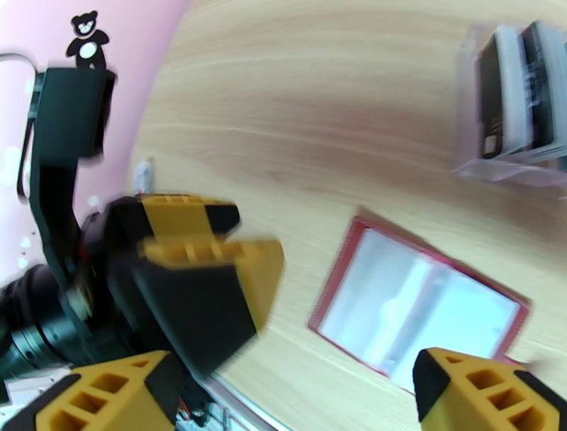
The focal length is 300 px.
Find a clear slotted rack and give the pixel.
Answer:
(517, 106)

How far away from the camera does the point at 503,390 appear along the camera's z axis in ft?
0.18

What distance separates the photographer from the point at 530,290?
151 millimetres

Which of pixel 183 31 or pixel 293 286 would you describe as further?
pixel 183 31

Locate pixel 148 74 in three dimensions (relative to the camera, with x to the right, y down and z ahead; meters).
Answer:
(-0.288, -0.295, 0.484)

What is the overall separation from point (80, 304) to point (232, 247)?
0.07 m

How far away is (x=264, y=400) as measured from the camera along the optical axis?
27.6 cm

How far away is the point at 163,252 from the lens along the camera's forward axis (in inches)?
4.05

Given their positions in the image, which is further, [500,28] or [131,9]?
[131,9]

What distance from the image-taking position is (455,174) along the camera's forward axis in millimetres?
189

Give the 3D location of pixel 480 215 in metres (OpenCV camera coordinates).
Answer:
(0.132, -0.005, 0.178)

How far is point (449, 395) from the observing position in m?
0.06

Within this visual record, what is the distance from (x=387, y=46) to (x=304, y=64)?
88 millimetres

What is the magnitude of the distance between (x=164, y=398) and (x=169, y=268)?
1.76 inches

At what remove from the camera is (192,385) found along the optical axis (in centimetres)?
33.2

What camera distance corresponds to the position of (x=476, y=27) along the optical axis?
170 millimetres

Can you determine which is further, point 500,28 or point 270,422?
point 270,422

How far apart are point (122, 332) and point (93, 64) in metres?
0.55
